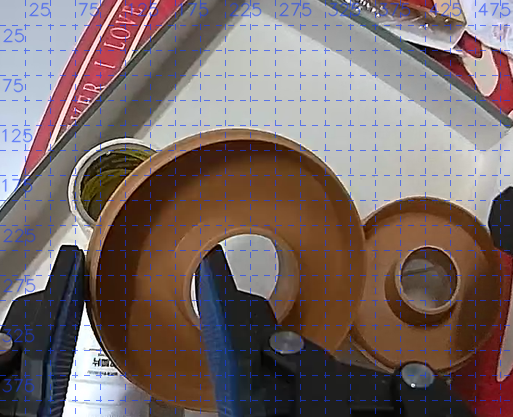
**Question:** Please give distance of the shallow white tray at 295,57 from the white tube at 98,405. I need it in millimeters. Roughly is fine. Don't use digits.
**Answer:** Two hundred thirteen millimetres.

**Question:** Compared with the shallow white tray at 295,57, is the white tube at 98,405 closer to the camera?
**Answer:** Yes.

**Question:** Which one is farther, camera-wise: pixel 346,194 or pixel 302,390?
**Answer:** Pixel 346,194.

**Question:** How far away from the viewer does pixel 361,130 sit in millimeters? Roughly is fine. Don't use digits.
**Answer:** Two hundred fifty millimetres.

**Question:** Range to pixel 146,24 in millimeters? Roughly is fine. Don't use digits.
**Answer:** Two hundred forty-six millimetres.

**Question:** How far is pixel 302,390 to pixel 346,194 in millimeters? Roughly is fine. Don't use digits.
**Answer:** Seventy-one millimetres.

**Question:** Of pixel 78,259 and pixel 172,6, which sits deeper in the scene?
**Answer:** Pixel 172,6.

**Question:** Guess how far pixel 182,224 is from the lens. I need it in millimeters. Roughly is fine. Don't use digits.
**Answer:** One hundred twenty-two millimetres.

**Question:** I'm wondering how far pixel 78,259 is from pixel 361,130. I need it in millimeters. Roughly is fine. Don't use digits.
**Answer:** One hundred eighty-eight millimetres.

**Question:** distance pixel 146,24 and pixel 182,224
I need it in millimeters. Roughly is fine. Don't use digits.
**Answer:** One hundred seventy-four millimetres.

